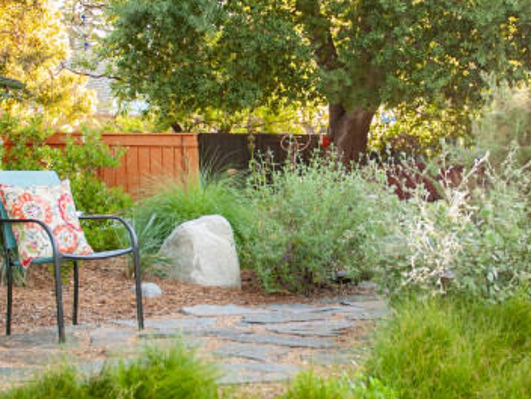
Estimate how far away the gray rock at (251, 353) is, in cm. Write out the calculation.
Opposite edges: (216, 347), (280, 355)
Actual size ≈ 30.8 cm
Size in the image = √((280 - 216)² + (355 - 347)²) = 64 px
Focal length ≈ 990 px
Depth = focal length · actual size / size in the image = 990 · 30.8 / 64 = 476.4 cm
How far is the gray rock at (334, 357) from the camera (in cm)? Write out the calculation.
Opposite edges: (305, 356), (362, 354)
Actual size ≈ 26.3 cm
Size in the image = √((362 - 305)² + (356 - 354)²) = 57 px
Depth = focal length · actual size / size in the image = 990 · 26.3 / 57 = 456.8 cm
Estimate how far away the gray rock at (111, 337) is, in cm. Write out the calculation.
Opposite edges: (89, 337), (139, 333)
Actual size ≈ 25.7 cm
Size in the image = √((139 - 89)² + (337 - 333)²) = 50 px
Depth = focal length · actual size / size in the image = 990 · 25.7 / 50 = 508.9 cm
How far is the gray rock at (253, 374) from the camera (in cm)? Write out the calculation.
Opposite edges: (220, 373), (300, 371)
Actual size ≈ 33.7 cm
Size in the image = √((300 - 220)² + (373 - 371)²) = 80 px
Depth = focal length · actual size / size in the image = 990 · 33.7 / 80 = 417.0 cm
